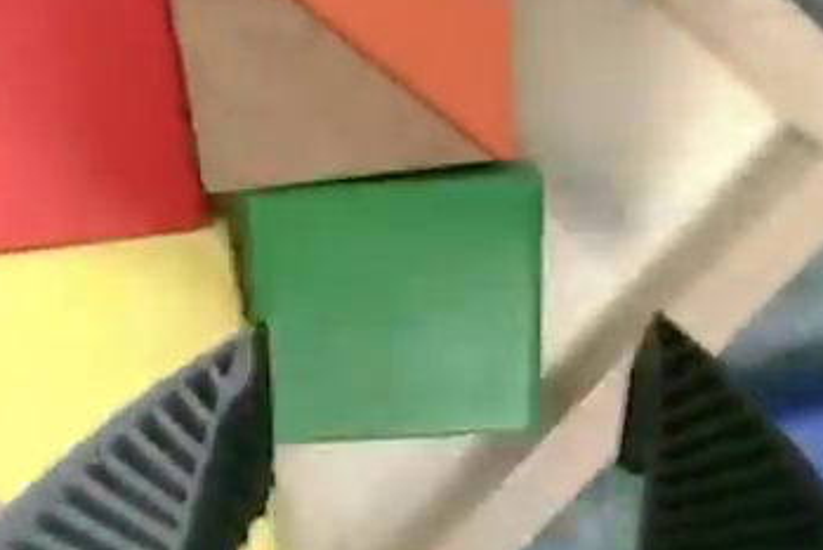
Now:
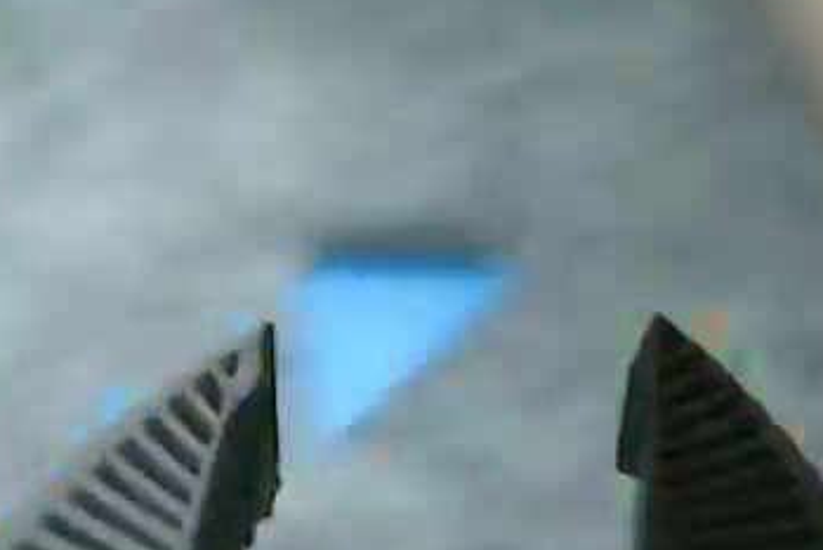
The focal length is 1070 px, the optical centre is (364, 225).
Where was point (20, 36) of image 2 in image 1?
out of view
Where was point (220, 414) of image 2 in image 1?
on the gripper
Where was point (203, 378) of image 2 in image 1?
on the gripper
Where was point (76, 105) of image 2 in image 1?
out of view
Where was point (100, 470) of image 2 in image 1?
on the gripper
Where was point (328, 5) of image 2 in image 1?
out of view
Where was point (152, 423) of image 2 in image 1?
on the gripper
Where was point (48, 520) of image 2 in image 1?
on the gripper
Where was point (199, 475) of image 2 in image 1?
on the gripper
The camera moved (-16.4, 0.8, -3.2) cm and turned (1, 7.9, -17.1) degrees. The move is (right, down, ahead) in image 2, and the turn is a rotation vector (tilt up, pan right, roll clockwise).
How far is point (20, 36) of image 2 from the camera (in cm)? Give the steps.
In image 1: out of view, so can't triangulate
Depth by eye ≈ 15.9 cm
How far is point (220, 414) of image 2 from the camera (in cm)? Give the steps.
In image 1: it moves with the camera, so can't triangulate
Depth by eye ≈ 10.9 cm
